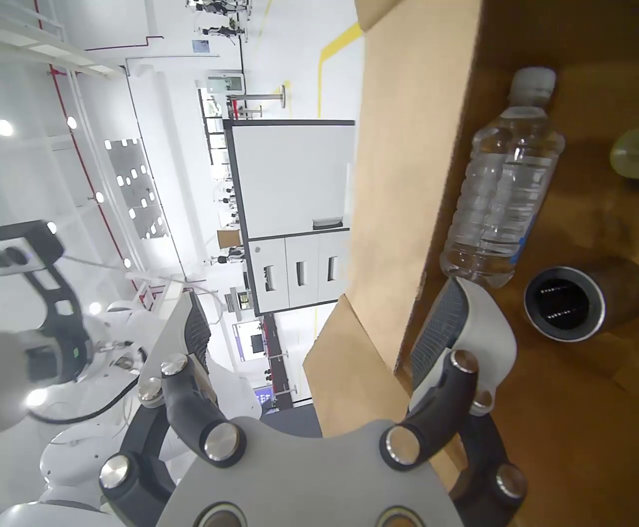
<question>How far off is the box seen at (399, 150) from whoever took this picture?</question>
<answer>16.2 cm</answer>
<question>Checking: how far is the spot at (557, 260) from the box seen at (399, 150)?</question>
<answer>18.7 cm</answer>
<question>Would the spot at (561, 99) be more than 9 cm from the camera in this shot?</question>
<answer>yes</answer>
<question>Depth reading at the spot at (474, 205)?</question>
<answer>21.4 cm</answer>
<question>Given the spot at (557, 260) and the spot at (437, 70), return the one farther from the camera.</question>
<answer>the spot at (557, 260)</answer>
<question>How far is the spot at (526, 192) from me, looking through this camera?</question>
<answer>18.3 cm</answer>
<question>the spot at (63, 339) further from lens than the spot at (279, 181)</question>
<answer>no</answer>
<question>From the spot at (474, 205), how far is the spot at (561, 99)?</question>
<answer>11.5 cm</answer>
